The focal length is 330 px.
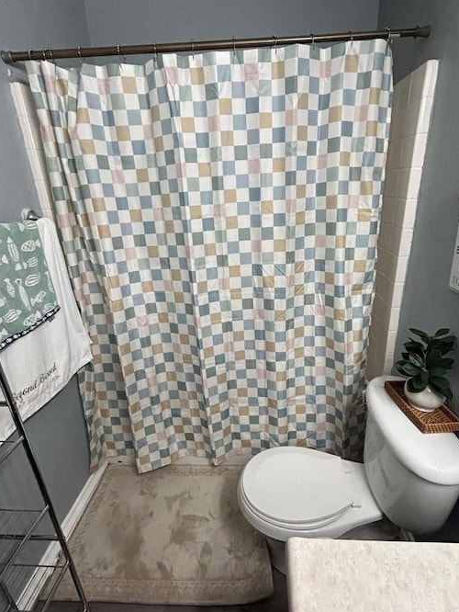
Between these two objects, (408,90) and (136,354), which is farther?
(136,354)

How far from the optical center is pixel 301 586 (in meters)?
0.55

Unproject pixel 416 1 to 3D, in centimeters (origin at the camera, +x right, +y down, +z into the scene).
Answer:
(66, -107, 112)

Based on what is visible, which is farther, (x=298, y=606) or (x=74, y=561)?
(x=74, y=561)

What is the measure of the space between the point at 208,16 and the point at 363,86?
92cm

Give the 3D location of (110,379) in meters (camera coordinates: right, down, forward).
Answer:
(-0.56, 0.35, 1.62)

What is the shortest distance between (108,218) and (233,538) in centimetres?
142

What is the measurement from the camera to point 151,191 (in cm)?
133

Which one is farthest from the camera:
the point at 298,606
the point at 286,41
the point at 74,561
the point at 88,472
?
the point at 88,472

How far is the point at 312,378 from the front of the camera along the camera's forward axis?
1553 millimetres

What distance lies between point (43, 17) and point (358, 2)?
1.34 meters

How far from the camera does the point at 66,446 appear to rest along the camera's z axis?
1506mm

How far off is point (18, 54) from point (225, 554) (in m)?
2.01

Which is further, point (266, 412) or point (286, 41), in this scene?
point (266, 412)

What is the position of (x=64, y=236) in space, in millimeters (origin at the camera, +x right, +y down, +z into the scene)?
(-670, -283, 1387)

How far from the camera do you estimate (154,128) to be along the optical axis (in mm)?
1247

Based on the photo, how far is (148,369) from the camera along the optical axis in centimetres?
156

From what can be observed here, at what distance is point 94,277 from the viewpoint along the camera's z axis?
4.76 feet

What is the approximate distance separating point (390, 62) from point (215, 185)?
2.39 ft

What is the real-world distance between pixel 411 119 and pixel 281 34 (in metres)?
0.84

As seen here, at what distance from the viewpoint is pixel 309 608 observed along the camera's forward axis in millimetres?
526

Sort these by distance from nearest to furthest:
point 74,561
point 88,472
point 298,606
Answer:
point 298,606
point 74,561
point 88,472

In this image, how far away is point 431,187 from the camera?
42.9 inches
